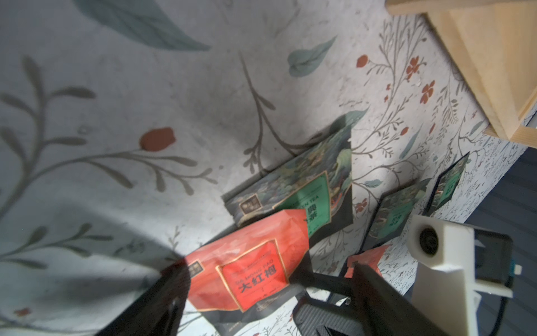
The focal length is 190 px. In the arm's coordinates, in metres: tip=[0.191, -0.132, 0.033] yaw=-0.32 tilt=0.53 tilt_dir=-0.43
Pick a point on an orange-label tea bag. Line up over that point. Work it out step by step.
Orange-label tea bag: at (249, 262)
Going straight down, the gripper lands at: (252, 247)
Gap right in the picture ≈ -0.003 m
Gap up in the picture ≈ -0.011 m
Picture right, in the arm's axes = (cos(yaw), sin(yaw)) = (cos(-0.32), sin(-0.32)) = (0.949, -0.315)
Picture up, in the arm's axes = (-sin(yaw), cos(yaw)) = (0.315, 0.949)
Move = gap right × picture right + gap up × picture up = -0.003 × (0.949, -0.315) + (-0.011) × (0.315, 0.949) = (-0.006, -0.009) m
New position = tip + move = (0.191, -0.132) + (-0.006, -0.009) = (0.185, -0.141) m
Distance to move = √((-0.006)² + (-0.009)²) = 0.011 m
Lined up already (within 0.02 m)? 0.011 < 0.02, so yes
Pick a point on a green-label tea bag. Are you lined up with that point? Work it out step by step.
Green-label tea bag: at (292, 189)
Going straight down, the gripper lands at: (252, 247)
Gap right in the picture ≈ 0.026 m
Gap up in the picture ≈ 0.029 m
Picture right, in the arm's axes = (cos(yaw), sin(yaw)) = (cos(-0.32), sin(-0.32)) = (0.949, -0.315)
Picture up, in the arm's axes = (-sin(yaw), cos(yaw)) = (0.315, 0.949)
Move = gap right × picture right + gap up × picture up = 0.026 × (0.949, -0.315) + 0.029 × (0.315, 0.949) = (0.034, 0.019) m
New position = tip + move = (0.191, -0.132) + (0.034, 0.019) = (0.225, -0.113) m
Distance to move = √(0.034² + 0.019²) = 0.039 m
Lined up (within 0.02 m)? 0.039 ≥ 0.02, so no
